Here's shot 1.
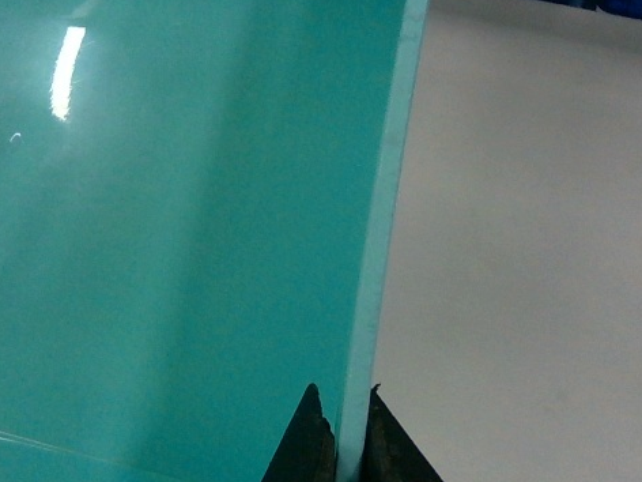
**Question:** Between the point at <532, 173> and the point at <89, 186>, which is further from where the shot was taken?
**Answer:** The point at <532, 173>.

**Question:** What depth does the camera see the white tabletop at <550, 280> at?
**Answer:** That's 33.8 centimeters.

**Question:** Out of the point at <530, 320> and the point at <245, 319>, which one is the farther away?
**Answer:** The point at <530, 320> is deeper.

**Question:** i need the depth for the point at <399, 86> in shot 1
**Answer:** Its depth is about 10.1 centimeters.

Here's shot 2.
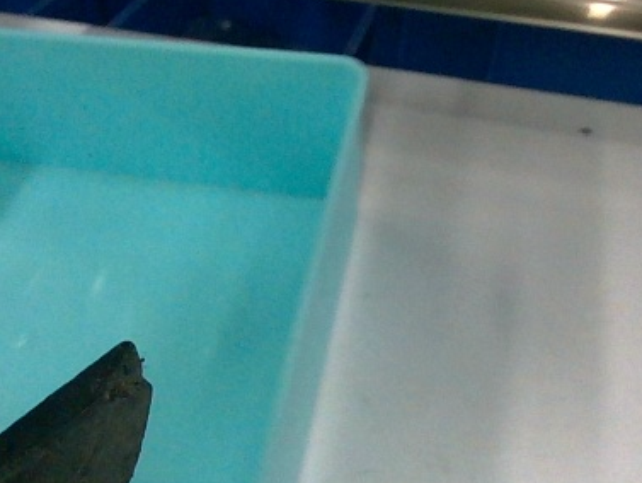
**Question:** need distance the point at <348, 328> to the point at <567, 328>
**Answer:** Looks like 10.8 centimeters.

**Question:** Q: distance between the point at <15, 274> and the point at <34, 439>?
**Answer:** About 31.8 centimeters, straight-line.

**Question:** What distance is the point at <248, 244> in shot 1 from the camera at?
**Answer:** I'd estimate 19.4 centimeters.

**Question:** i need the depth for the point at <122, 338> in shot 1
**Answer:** 18.9 centimeters or so.

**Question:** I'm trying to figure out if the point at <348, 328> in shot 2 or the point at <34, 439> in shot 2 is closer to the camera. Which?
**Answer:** The point at <34, 439> in shot 2, I think.

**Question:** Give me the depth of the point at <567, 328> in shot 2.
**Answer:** Roughly 33.0 centimeters.

